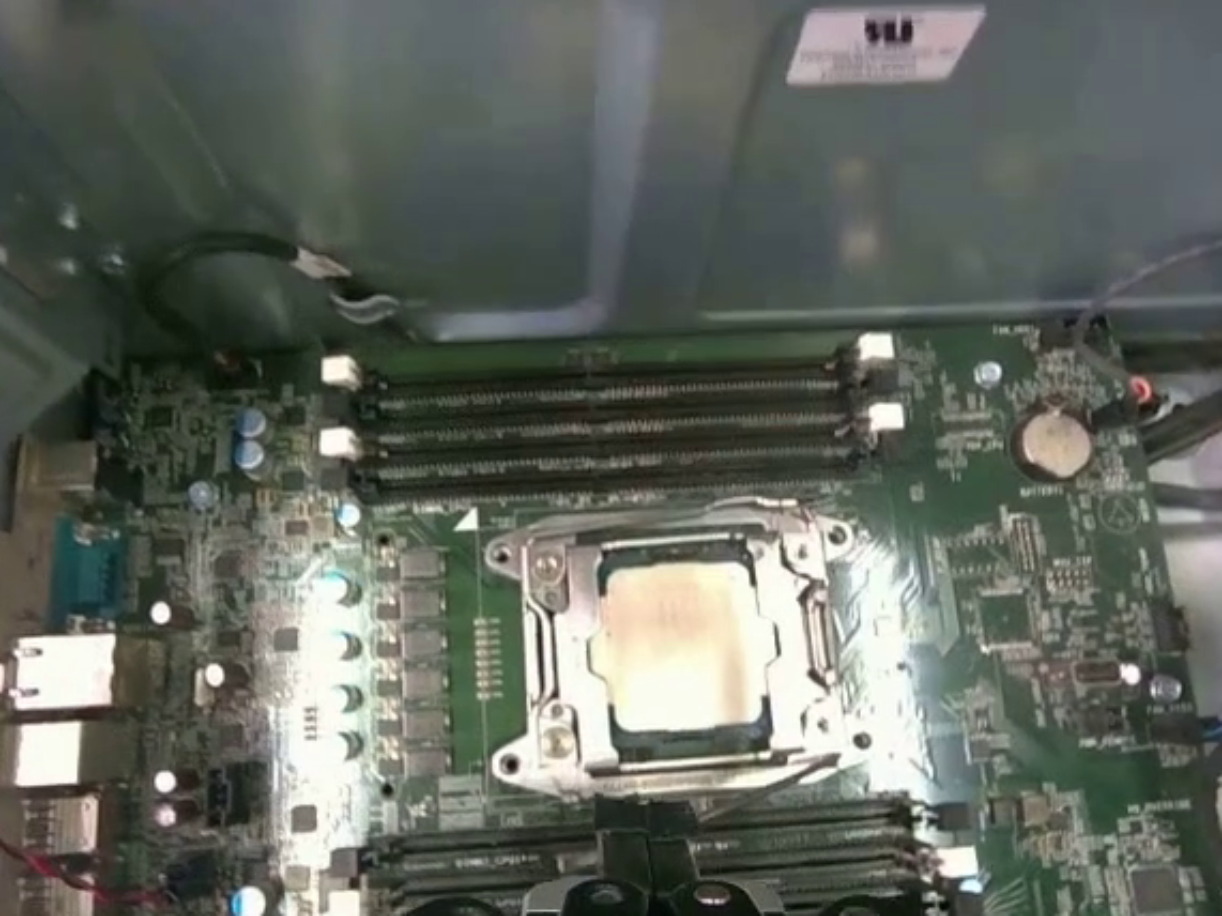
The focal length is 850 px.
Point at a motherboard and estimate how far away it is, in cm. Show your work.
Position in the image: (392, 606)
Opposite edges: (11, 670), (1184, 670)
Span in the image = 1184 - 11 = 1173 px
True span ≈ 30.5 cm
Depth = focal length · true span / span in the image = 850 · 30.5 / 1173 = 22.1 cm
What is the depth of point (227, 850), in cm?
21.7
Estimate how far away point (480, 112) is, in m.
0.160
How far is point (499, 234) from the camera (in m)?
0.203
